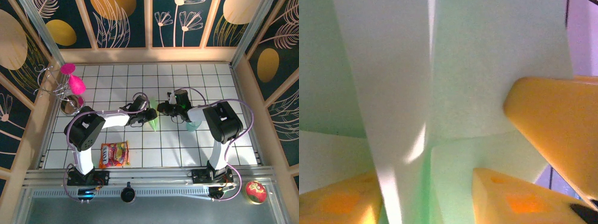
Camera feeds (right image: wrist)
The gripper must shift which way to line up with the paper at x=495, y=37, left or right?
right
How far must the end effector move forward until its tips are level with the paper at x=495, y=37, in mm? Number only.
20
